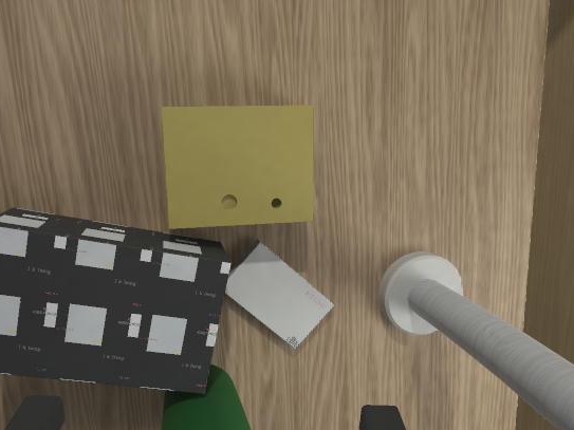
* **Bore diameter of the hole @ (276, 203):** 0.9cm
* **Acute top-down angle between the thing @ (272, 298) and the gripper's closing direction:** 40 deg
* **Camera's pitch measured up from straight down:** 16 deg
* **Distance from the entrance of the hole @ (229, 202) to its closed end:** 0.4cm
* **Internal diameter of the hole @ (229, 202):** 1.4cm
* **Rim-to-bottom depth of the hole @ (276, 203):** 0.9cm
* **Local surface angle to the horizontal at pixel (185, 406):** 88 deg
